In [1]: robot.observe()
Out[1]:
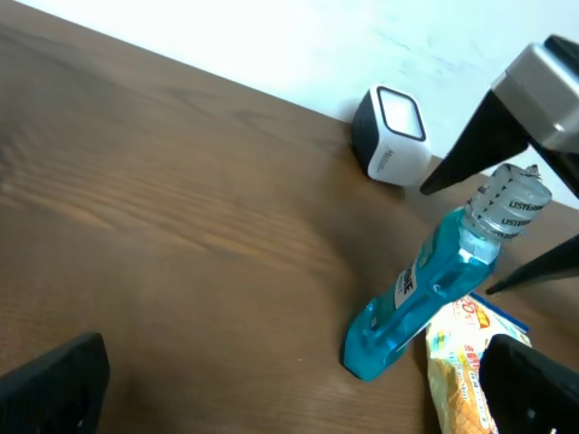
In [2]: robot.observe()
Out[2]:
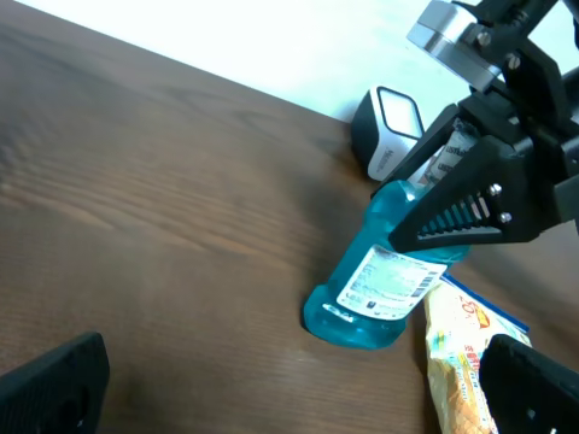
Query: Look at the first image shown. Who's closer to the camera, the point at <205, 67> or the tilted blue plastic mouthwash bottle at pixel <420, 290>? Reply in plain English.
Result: the tilted blue plastic mouthwash bottle at pixel <420, 290>
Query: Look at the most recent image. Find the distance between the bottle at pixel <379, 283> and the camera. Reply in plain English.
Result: Somewhere near 25.9 cm.
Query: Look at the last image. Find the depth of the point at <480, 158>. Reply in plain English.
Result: It's about 19.7 cm away.
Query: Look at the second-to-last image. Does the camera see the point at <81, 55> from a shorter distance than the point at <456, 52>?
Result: yes
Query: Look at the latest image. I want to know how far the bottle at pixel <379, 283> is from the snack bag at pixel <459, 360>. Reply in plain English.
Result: I'd say 10.1 cm.
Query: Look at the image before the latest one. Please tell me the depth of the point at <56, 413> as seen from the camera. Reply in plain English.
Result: It's 7.8 cm away.
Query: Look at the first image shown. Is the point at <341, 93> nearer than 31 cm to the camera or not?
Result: no
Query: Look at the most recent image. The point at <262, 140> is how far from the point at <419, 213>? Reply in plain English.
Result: Roughly 30.1 cm.
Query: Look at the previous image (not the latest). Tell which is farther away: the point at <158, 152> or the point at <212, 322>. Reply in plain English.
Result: The point at <158, 152> lies farther out.
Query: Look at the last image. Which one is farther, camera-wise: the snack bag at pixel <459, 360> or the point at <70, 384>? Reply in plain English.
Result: It would be the snack bag at pixel <459, 360>.
